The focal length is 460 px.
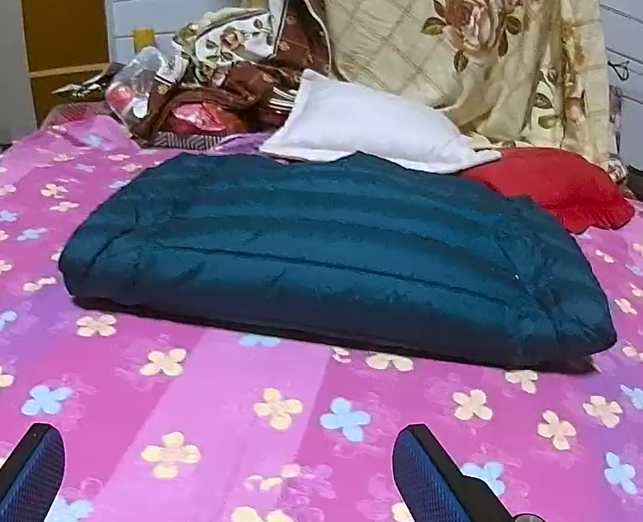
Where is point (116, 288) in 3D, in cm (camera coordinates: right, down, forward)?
(-18.8, 2.4, 39.7)

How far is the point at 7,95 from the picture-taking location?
1.34 metres

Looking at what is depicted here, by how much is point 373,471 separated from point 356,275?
6.36 inches

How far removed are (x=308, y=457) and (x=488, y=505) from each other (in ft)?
0.81

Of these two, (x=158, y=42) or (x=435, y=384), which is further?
(x=158, y=42)

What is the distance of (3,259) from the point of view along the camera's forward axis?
1.596ft

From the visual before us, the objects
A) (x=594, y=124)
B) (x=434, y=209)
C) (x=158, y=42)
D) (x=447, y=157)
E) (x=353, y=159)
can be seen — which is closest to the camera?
(x=434, y=209)

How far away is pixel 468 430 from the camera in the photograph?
341 mm

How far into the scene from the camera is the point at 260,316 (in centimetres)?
40.1

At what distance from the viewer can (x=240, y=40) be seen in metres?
1.04

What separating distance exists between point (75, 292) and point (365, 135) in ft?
1.94

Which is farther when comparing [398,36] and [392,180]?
[398,36]

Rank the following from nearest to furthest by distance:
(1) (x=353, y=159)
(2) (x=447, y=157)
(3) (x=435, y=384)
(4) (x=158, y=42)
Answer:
(3) (x=435, y=384) → (1) (x=353, y=159) → (2) (x=447, y=157) → (4) (x=158, y=42)

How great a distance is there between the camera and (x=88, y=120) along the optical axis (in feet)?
3.04

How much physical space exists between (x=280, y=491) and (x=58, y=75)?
4.923 feet

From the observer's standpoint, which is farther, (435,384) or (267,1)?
(267,1)

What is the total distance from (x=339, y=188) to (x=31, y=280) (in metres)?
0.36

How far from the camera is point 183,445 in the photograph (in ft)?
0.98

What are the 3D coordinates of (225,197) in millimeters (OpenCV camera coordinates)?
(-98, -66, 471)

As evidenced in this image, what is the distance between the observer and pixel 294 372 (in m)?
0.38

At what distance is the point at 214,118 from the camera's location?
38.84 inches

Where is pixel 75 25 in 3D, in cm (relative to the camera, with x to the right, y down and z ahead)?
(-72.3, -77.3, 117.7)

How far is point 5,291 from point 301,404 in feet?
1.17
